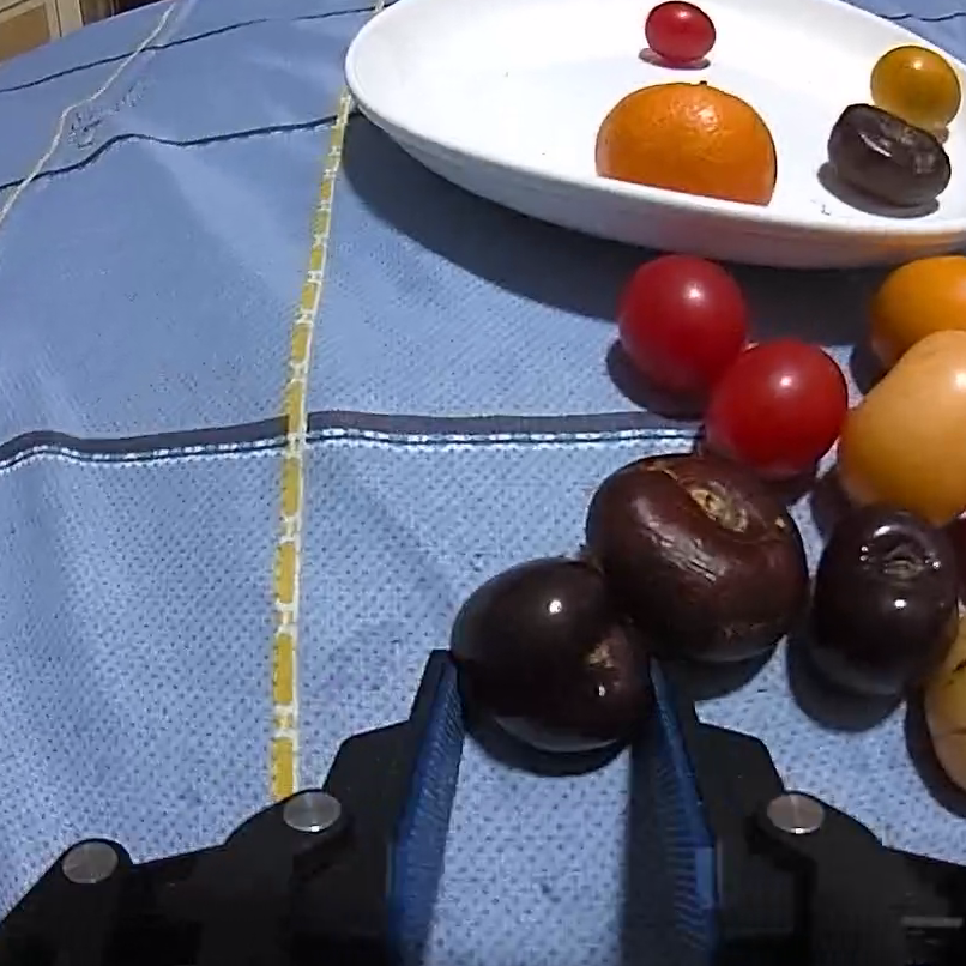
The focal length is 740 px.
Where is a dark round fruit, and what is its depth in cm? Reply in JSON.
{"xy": [556, 652], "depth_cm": 10.7}
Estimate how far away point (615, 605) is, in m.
0.116
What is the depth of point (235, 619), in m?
0.137
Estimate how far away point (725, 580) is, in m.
0.115
